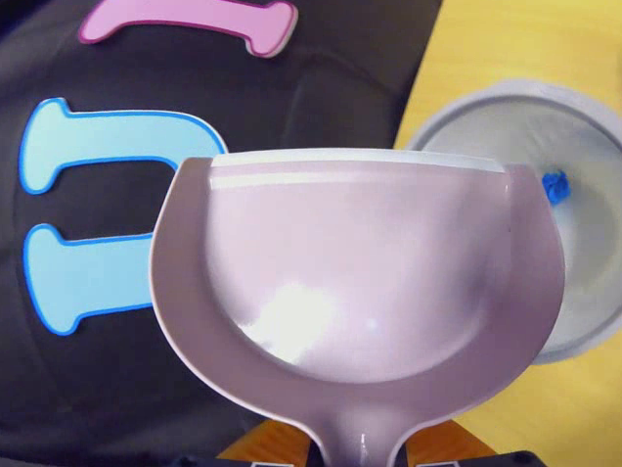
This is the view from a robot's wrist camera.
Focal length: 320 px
the spot at (x=435, y=141) vs the dustpan at (x=354, y=259) closest	dustpan at (x=354, y=259)
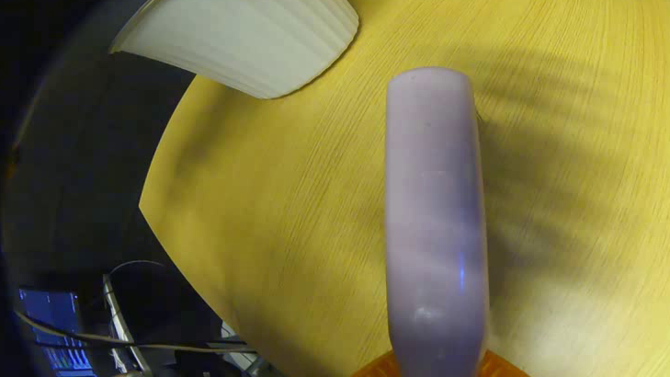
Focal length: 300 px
the desk at (x=624, y=222) vs the spot at (x=314, y=286) closest	desk at (x=624, y=222)
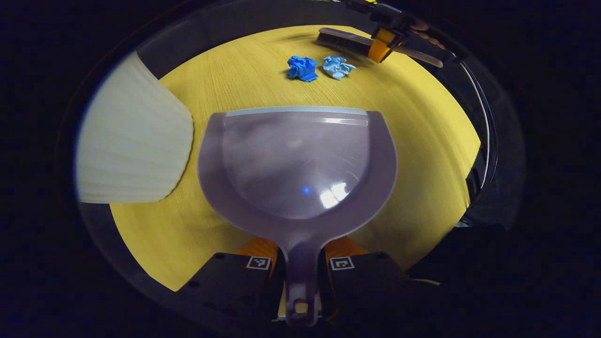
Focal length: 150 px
the yellow wooden tabletop at (x=422, y=141) vs the spot at (x=362, y=182) closest	spot at (x=362, y=182)
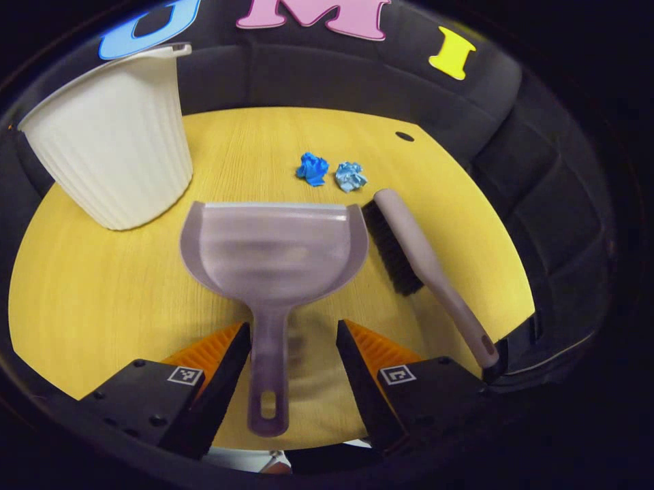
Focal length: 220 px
the white garbage bin at (x=116, y=156) vs the spot at (x=107, y=229) closest	white garbage bin at (x=116, y=156)
